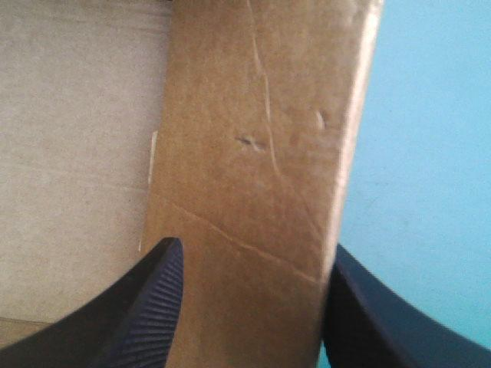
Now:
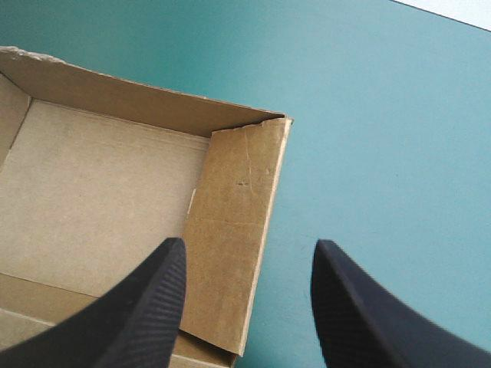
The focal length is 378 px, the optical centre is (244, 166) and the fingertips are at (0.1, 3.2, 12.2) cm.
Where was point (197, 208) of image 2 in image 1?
[163, 179]
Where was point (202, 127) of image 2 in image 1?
out of view
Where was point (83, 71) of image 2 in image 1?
out of view
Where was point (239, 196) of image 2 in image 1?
[246, 175]
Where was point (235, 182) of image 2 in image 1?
[232, 133]
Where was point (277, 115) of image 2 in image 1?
out of view
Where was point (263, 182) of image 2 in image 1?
[308, 153]
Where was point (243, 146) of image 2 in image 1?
[246, 34]
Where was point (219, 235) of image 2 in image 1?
[208, 259]
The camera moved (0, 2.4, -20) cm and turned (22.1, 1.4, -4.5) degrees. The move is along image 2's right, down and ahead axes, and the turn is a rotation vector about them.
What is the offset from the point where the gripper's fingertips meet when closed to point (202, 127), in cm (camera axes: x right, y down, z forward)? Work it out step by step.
Same point in image 1: out of view, so can't triangulate
Depth by eye: about 37.9 cm
Right of the camera = (x - centre x) * depth / focal length = (202 - 244) * 37.9 / 378 = -4.2 cm
Down from the camera = (y - centre y) * depth / focal length = (127 - 166) * 37.9 / 378 = -3.9 cm
From the fingertips = (right, down, depth) - fingertips = (-4.2, -3.9, 37.9) - (0.1, 3.2, 12.2) = (-4.3, -7.1, 25.7) cm
Between the fingers? no
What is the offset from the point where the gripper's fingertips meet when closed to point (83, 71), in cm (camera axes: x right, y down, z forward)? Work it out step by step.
Same point in image 1: out of view, so can't triangulate
Depth by eye: about 31.5 cm
Right of the camera: about -13.3 cm
Down from the camera: about -7.8 cm
From the fingertips = (right, down, depth) - fingertips = (-13.3, -7.8, 31.5) - (0.1, 3.2, 12.2) = (-13.4, -11.0, 19.3) cm
Between the fingers? no
